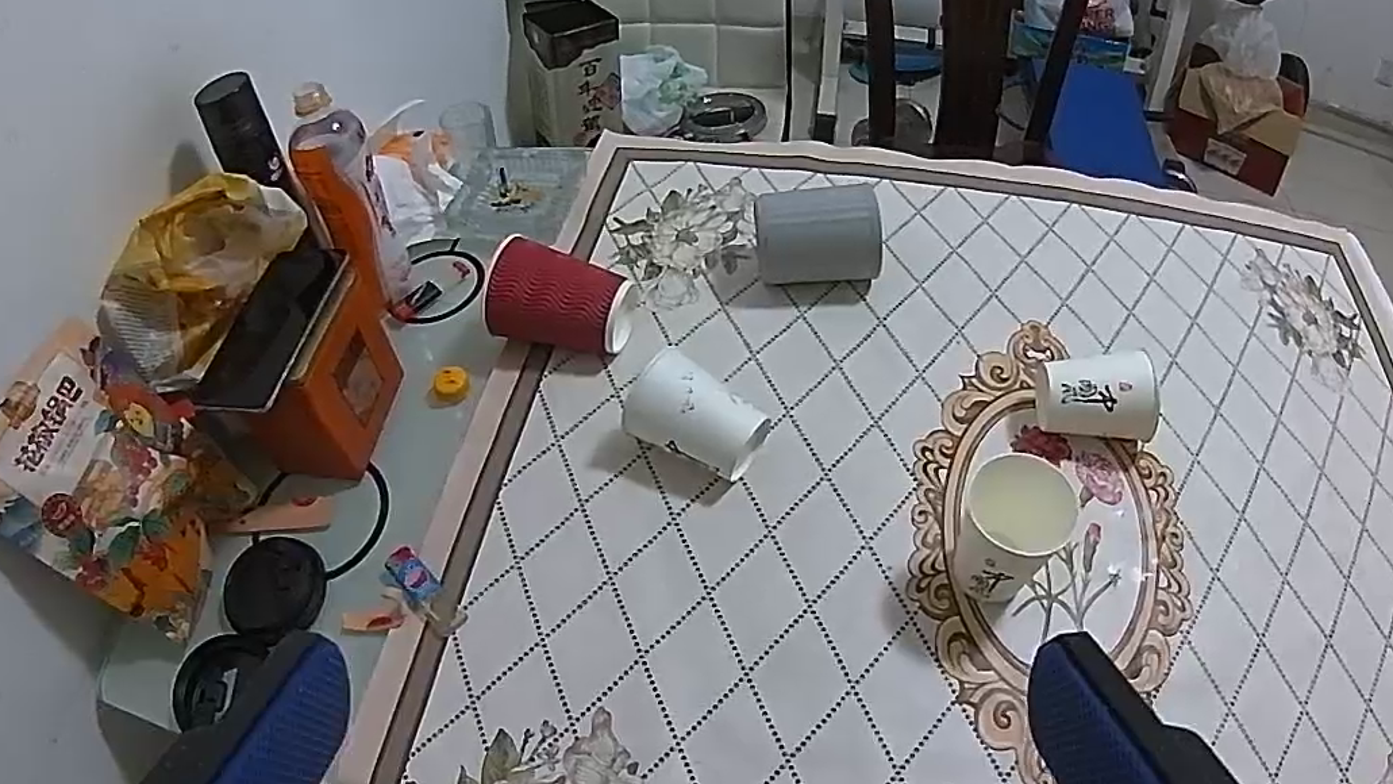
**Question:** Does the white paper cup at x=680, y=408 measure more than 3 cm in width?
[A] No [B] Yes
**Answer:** B

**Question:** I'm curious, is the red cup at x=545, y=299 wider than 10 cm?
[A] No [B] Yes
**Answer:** A

